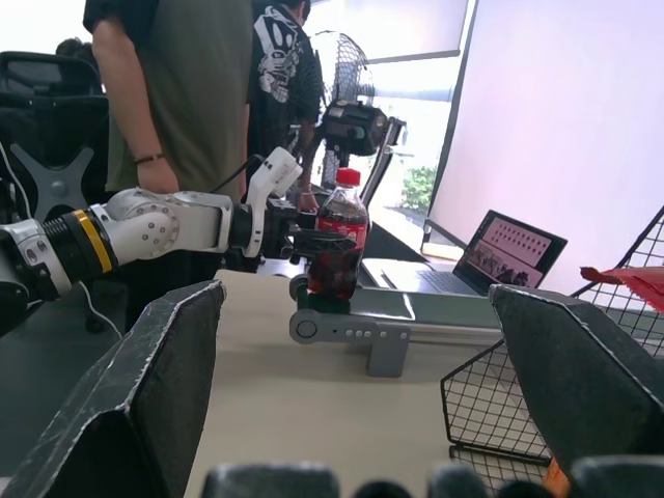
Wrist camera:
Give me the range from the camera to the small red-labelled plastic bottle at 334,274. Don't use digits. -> forty-seven centimetres
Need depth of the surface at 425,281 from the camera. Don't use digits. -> one hundred three centimetres
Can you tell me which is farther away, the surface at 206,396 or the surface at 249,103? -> the surface at 249,103
